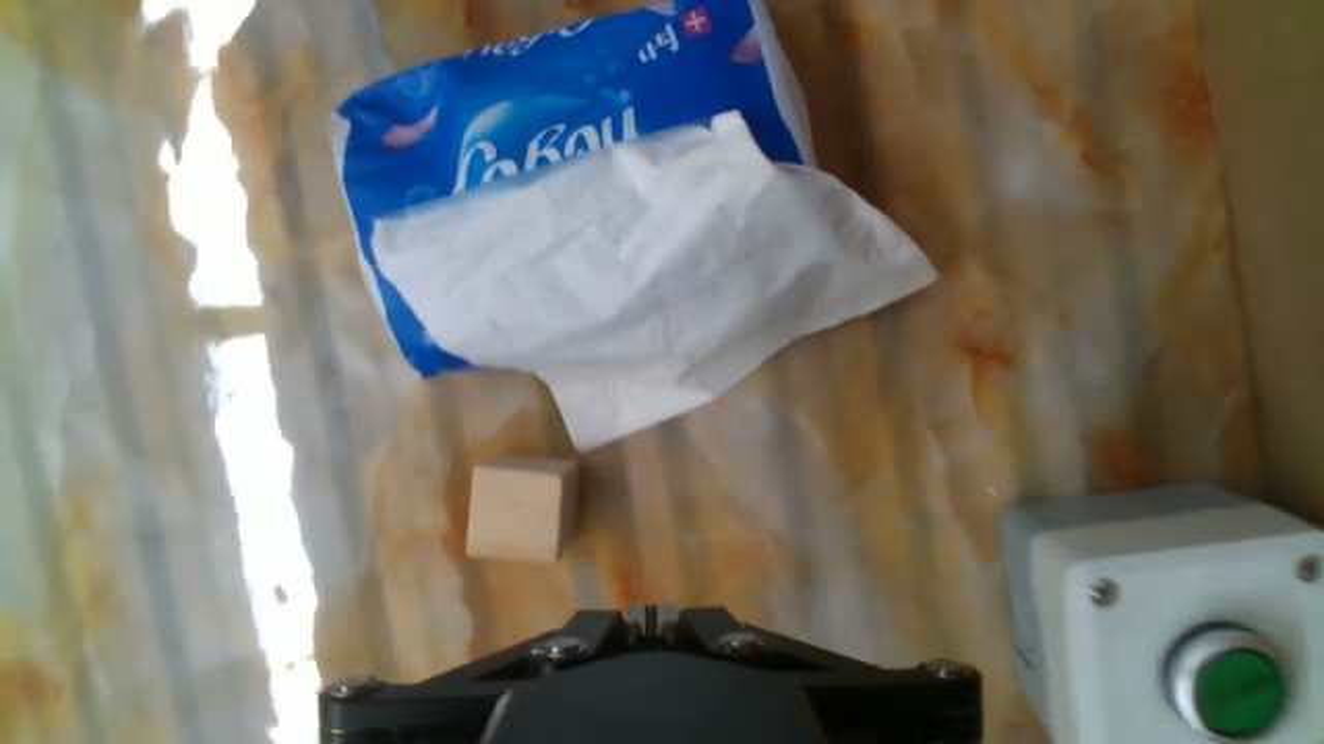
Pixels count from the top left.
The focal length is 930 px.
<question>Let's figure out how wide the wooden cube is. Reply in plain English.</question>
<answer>roughly 0.036 m</answer>
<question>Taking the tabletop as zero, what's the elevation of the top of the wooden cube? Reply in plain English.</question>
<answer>It reaches 0.033 m.</answer>
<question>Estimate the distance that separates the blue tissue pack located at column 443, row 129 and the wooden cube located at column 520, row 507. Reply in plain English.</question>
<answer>roughly 0.122 m</answer>
